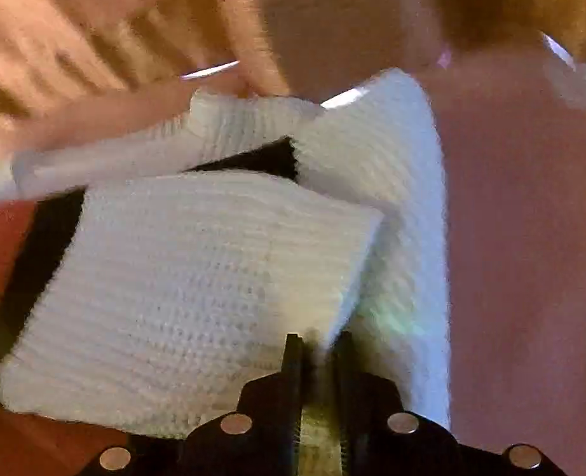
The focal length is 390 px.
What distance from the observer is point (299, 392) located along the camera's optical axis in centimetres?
8.9

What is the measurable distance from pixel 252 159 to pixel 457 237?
103mm

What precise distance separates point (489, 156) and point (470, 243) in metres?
0.059

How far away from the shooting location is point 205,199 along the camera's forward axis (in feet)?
0.560

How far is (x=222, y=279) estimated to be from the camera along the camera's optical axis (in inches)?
5.82

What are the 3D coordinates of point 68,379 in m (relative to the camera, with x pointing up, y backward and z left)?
(-0.062, -0.147, 0.101)

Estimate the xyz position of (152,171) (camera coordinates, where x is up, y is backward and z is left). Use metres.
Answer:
(0.044, -0.248, 0.094)

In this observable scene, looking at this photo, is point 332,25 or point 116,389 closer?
point 116,389

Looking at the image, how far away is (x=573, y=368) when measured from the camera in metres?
0.122

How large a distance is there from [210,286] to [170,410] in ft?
0.163

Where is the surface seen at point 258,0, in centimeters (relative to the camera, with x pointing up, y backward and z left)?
(13.9, -20.1, 2.2)

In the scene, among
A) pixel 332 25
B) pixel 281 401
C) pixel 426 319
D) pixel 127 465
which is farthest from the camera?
pixel 332 25

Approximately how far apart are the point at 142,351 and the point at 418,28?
0.252 m

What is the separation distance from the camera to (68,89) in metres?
0.327

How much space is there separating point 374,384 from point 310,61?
0.707ft

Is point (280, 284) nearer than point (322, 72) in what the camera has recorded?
Yes

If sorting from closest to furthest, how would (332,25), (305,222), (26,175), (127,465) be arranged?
(127,465) → (305,222) → (332,25) → (26,175)

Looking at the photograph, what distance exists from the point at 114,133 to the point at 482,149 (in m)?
0.291

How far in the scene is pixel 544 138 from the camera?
0.608ft

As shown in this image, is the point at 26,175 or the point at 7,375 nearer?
the point at 7,375

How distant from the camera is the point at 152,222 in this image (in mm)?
180

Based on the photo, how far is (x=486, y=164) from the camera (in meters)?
0.189

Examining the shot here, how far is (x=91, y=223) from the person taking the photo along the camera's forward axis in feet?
0.651
